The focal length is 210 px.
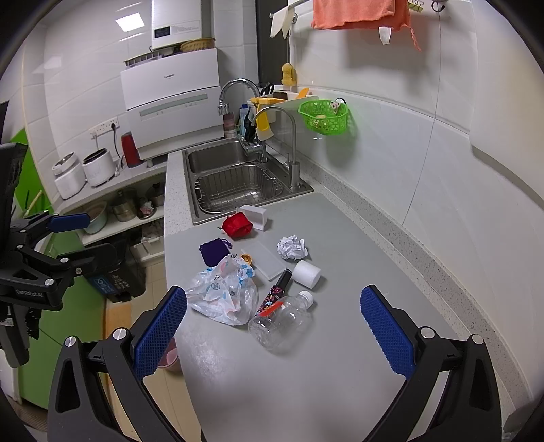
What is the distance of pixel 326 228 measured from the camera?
539mm

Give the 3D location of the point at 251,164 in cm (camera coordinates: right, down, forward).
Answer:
(-9.8, -29.1, 87.3)

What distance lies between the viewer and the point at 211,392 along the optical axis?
9.96 inches

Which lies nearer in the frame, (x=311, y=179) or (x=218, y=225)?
(x=218, y=225)

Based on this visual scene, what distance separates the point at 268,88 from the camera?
0.692m

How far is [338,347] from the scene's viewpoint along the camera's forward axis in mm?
309

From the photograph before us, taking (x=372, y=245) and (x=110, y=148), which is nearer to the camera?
(x=372, y=245)

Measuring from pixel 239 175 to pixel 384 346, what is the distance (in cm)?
88.8

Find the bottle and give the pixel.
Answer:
(280, 321)

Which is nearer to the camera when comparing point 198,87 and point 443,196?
point 443,196

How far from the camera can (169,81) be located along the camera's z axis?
789mm

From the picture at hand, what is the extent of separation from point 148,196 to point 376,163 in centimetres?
149.1

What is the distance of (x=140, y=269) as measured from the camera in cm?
136.4

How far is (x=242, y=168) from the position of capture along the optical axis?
2.871ft

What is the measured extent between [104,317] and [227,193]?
4.480ft

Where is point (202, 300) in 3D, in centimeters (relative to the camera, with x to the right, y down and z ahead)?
(-13.4, 12.8, 36.0)

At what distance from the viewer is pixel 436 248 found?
0.356m

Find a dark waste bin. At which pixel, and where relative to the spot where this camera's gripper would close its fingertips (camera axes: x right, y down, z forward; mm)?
(115, 272), offset (-1044, 233, 940)

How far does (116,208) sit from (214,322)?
1.386 m

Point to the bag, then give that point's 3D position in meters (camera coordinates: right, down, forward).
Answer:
[222, 292], at (-0.092, 0.110, 0.355)
